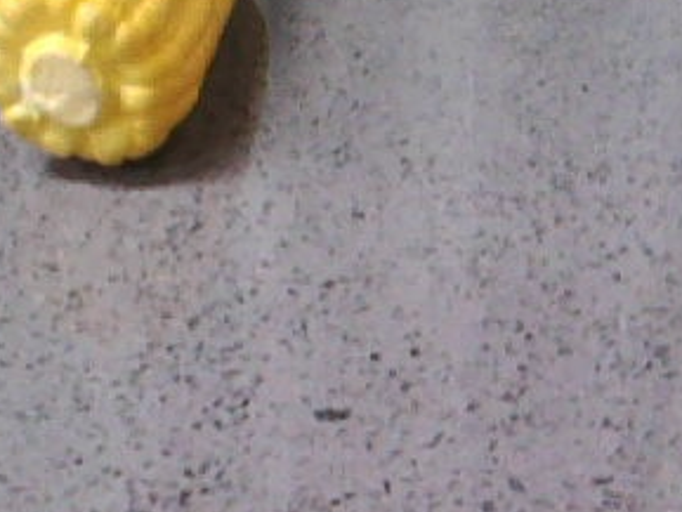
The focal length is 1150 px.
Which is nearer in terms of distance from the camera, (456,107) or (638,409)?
(638,409)

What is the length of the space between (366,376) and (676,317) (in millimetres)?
63

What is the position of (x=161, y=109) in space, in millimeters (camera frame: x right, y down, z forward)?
(-39, -32, 261)

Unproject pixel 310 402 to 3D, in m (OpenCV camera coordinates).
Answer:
(-0.005, 0.026, 0.206)

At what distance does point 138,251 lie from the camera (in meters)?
0.25

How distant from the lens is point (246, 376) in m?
0.21

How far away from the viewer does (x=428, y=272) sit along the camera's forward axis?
239 millimetres

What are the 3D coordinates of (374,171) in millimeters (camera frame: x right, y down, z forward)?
(8, -20, 275)

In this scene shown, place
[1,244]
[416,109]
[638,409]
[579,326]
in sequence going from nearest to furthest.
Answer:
[638,409], [579,326], [1,244], [416,109]

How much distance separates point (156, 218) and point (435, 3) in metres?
0.14

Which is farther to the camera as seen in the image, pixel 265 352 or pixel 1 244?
pixel 1 244

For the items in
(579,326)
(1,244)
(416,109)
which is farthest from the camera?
(416,109)

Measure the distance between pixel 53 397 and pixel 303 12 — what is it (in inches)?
7.13

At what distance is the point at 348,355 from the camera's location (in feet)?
0.71

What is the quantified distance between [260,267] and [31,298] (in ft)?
0.15

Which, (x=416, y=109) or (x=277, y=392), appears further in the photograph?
(x=416, y=109)

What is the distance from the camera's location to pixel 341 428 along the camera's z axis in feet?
0.66

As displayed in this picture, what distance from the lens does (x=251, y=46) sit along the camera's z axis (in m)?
0.34

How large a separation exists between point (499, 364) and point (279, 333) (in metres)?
0.04

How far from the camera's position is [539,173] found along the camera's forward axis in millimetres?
273

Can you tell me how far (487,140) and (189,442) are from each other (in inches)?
4.87

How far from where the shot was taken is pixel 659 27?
344mm

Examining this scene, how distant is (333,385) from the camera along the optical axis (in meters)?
0.21
